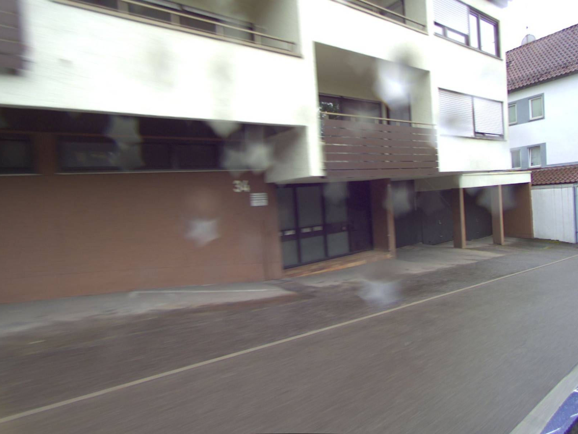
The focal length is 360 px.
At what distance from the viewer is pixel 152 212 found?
705 cm

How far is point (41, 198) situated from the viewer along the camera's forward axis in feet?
19.8

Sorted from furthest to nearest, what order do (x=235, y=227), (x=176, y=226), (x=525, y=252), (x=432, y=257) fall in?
(x=525, y=252) > (x=432, y=257) > (x=235, y=227) > (x=176, y=226)

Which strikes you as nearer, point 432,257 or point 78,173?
point 78,173

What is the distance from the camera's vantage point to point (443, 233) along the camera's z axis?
644 inches

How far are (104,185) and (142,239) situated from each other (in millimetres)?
1163

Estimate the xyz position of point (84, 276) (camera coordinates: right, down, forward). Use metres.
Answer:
(-3.58, 1.00, 6.37)

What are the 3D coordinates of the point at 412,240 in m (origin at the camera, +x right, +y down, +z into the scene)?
(5.21, 0.95, 15.01)

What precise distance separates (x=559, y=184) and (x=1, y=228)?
20.4 metres

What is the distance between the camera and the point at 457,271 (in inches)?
356

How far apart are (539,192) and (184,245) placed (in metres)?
17.7

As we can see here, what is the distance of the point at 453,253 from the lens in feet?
40.5

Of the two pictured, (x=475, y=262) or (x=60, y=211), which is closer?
(x=60, y=211)

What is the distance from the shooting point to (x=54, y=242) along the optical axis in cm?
613

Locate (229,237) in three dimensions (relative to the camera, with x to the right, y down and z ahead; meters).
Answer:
(-1.32, 0.43, 7.98)

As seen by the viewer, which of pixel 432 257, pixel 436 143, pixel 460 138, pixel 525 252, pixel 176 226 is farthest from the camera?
pixel 525 252

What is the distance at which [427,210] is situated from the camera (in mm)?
15762

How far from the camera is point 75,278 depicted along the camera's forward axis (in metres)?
6.30

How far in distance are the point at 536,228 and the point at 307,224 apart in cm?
1404

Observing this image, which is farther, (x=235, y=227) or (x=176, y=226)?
(x=235, y=227)

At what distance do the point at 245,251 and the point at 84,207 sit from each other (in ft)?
10.8

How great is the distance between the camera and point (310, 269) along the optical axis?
9.29 meters

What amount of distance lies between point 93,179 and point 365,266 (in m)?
6.89
